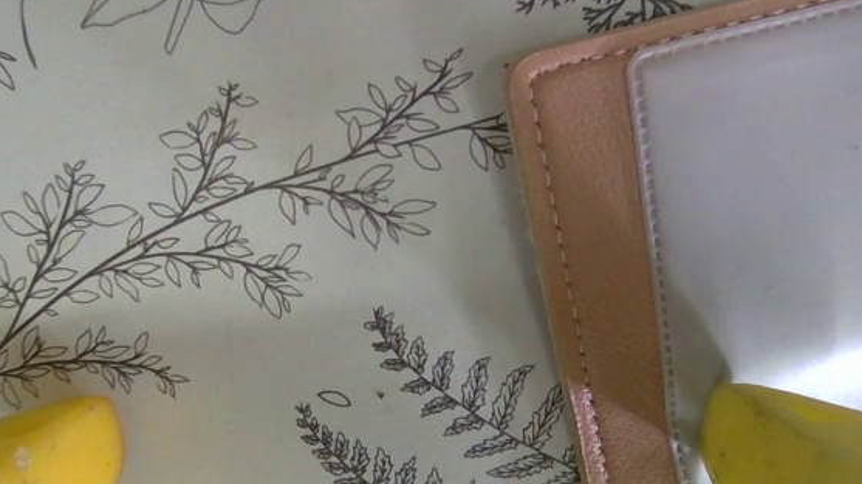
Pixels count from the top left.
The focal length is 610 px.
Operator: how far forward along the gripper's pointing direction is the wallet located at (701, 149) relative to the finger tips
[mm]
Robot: 9
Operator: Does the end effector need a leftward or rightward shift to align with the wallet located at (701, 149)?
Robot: right
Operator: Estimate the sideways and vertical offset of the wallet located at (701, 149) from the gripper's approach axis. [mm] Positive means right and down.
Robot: 40, -42
